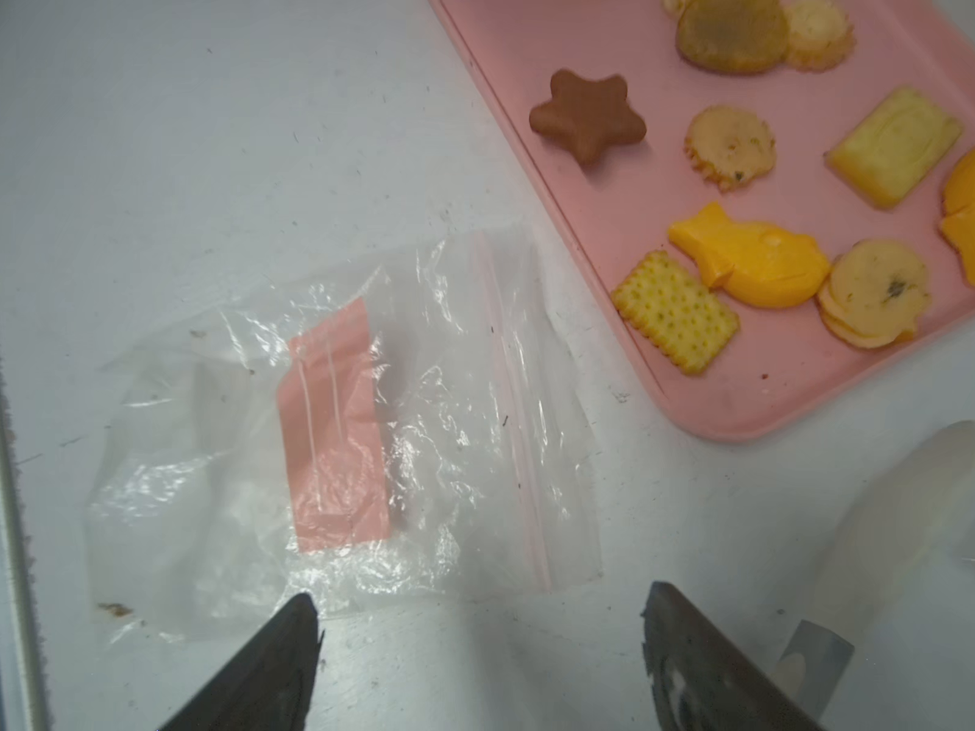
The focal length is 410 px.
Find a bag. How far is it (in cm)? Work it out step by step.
Position in the image: (333, 430)
Opposite edges: (101, 466), (578, 403)
Size in pixels = sqrt((578 - 101)^2 + (466 - 403)^2) = 481 px
Real size: about 20.2 cm
Depth = focal length * real size / size in pixels = 410 * 20.2 / 481 = 17.2 cm
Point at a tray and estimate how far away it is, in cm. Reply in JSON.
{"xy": [726, 406], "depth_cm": 17.2}
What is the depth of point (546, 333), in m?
0.184
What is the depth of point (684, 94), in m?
0.218
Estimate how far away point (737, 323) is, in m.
0.177
